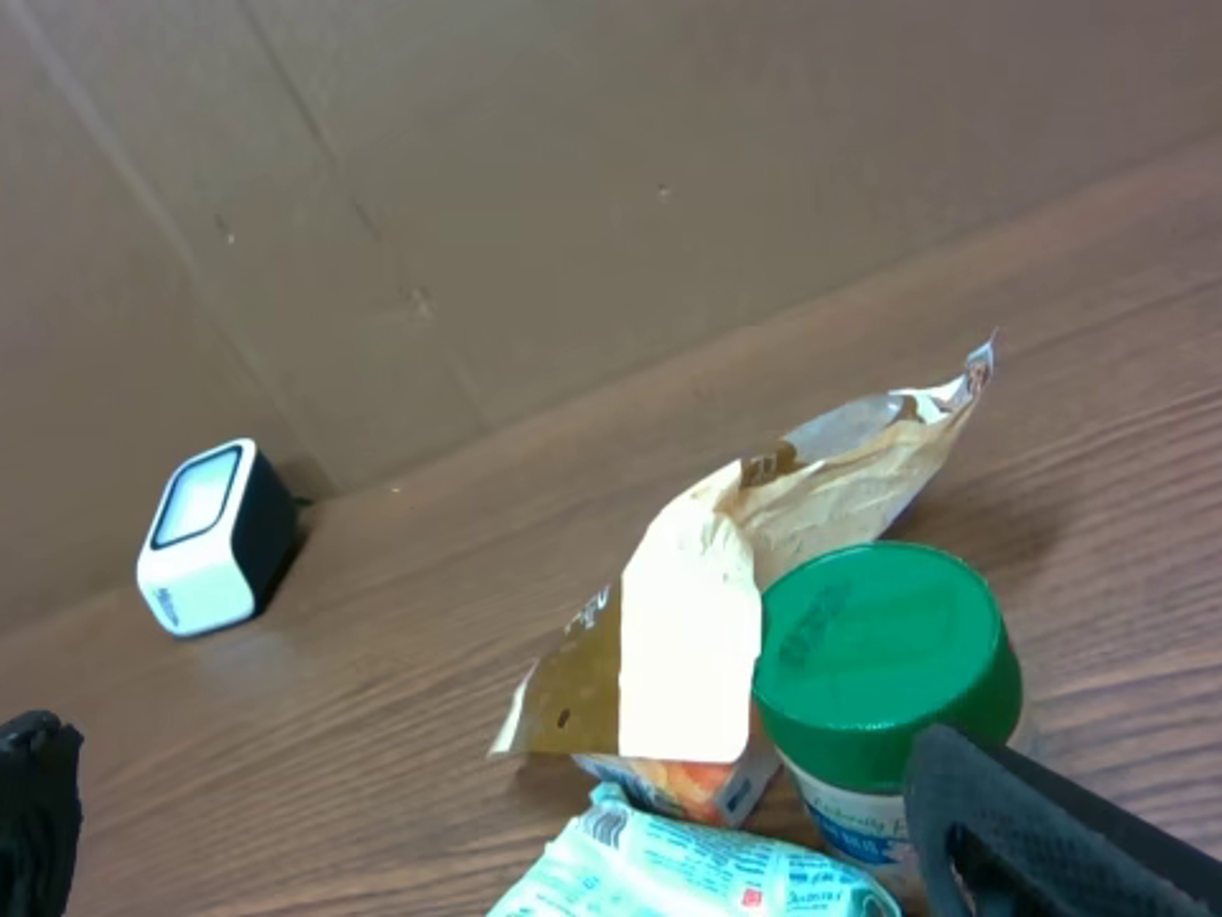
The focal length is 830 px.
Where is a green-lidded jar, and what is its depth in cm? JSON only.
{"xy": [889, 661], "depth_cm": 20.0}
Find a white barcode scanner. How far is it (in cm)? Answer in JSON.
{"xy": [217, 548], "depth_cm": 56.4}
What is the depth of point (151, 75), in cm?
56.0
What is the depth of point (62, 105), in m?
0.576
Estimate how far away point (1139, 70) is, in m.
0.496
